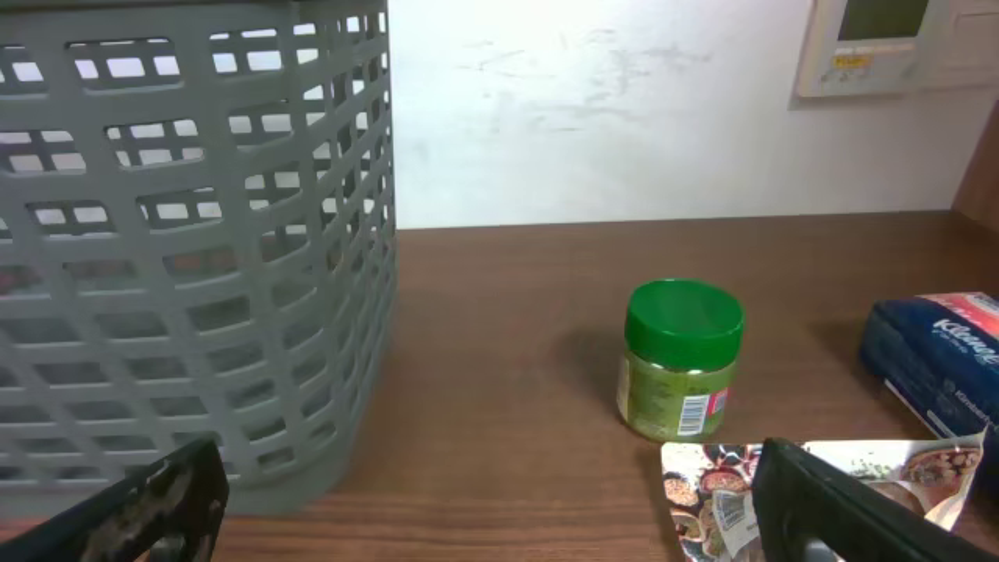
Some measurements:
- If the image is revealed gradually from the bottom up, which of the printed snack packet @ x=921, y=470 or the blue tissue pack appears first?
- The printed snack packet.
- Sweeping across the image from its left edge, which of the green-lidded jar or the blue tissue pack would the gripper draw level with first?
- The green-lidded jar.
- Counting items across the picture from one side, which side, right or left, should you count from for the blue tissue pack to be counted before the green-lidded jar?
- Right.
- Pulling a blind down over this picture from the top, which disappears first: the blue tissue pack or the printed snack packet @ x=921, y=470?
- The blue tissue pack.
